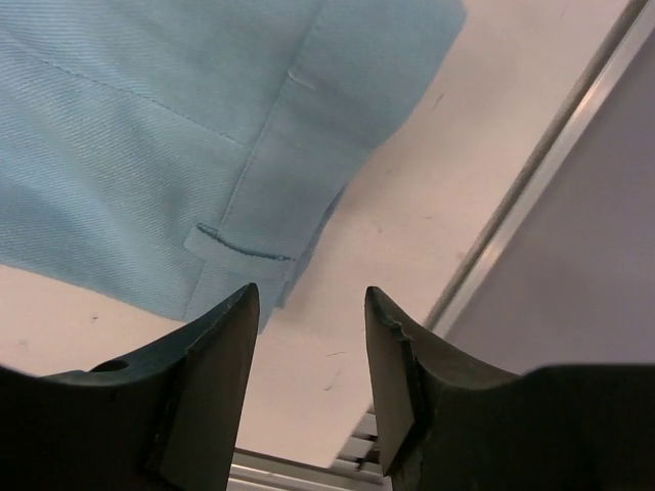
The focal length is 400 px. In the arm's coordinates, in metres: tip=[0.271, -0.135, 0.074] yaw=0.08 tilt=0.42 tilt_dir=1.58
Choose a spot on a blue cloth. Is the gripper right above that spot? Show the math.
Blue cloth: at (185, 138)
Spot straight below the gripper: (312, 232)
Offset right in the picture: about -0.054 m
Offset up in the picture: about 0.047 m
Picture right, in the arm's axes = (cos(yaw), sin(yaw)) = (cos(0.08), sin(0.08)) = (0.997, 0.080)
Picture up, in the arm's axes = (-sin(yaw), cos(yaw)) = (-0.080, 0.997)
Move = offset right * picture right + offset up * picture up = -0.054 * (0.997, 0.080) + 0.047 * (-0.080, 0.997) = (-0.058, 0.043) m
Goal = tip + move = (0.271, -0.135) + (-0.058, 0.043) = (0.213, -0.092) m
Distance to move = sqrt((-0.058)^2 + 0.043^2) = 0.072 m
Lined up (within 0.02 m)? 0.072 >= 0.02, so no
